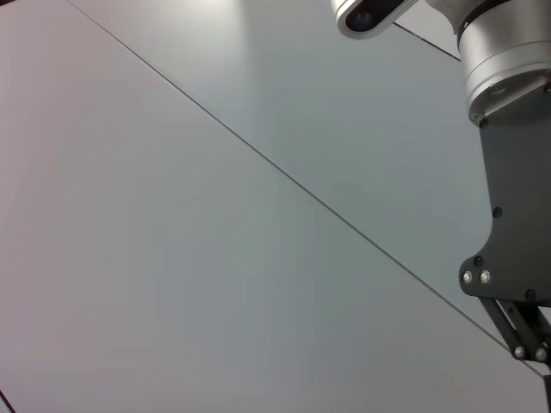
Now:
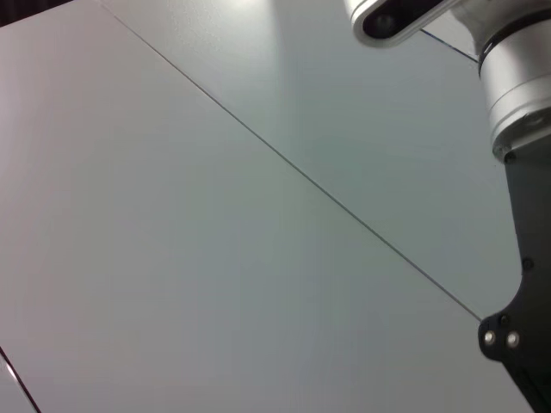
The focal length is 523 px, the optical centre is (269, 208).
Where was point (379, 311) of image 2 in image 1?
[351, 298]
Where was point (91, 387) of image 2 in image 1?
[66, 384]
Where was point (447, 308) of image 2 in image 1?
[417, 292]
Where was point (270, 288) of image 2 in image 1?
[244, 279]
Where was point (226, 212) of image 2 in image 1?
[199, 204]
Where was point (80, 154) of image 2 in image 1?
[48, 150]
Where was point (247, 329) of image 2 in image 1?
[222, 319]
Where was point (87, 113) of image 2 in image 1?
[54, 108]
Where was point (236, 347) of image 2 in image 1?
[211, 338]
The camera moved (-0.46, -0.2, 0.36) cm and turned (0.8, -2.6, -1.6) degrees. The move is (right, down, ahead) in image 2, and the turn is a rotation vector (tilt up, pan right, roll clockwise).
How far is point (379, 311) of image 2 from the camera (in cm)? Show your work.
Same point in image 1: (351, 298)
Lens distortion: small
Without the rotation = (351, 298) rotated by (-0.8, 2.6, 1.6) degrees = (373, 309)
Disparity in x = 373 - 379 = -6 px, too small to triangulate
Depth by eye ≈ 50.7 cm
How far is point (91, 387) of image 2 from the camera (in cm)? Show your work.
Same point in image 1: (66, 384)
Lens distortion: small
Without the rotation = (66, 384) rotated by (-0.8, 2.6, 1.6) degrees = (87, 384)
Disparity in x = 87 - 91 = -4 px, too small to triangulate
Depth by eye ≈ 46.1 cm
